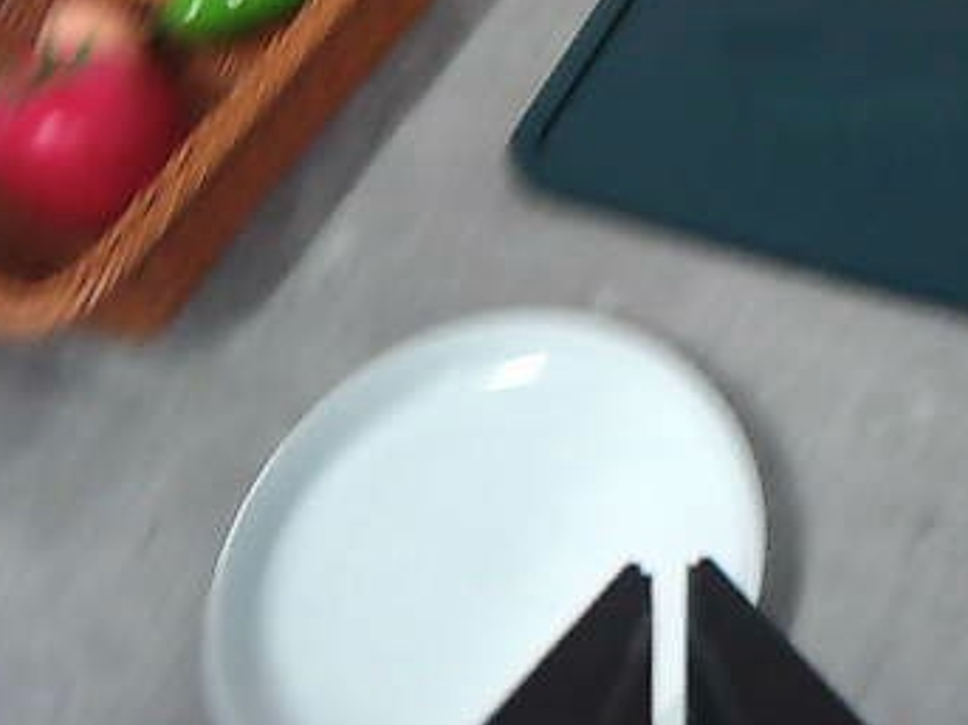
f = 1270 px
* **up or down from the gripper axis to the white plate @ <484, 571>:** Down
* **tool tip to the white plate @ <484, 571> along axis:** 25.6 centimeters
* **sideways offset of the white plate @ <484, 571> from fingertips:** Left 6.0 centimeters
